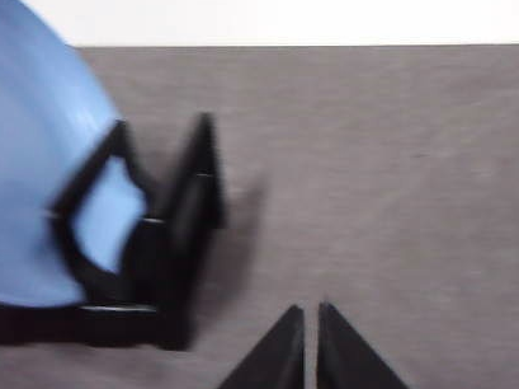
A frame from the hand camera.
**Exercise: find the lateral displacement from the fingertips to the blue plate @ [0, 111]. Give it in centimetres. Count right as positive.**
-17.6

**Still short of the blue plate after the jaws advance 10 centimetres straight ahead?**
yes

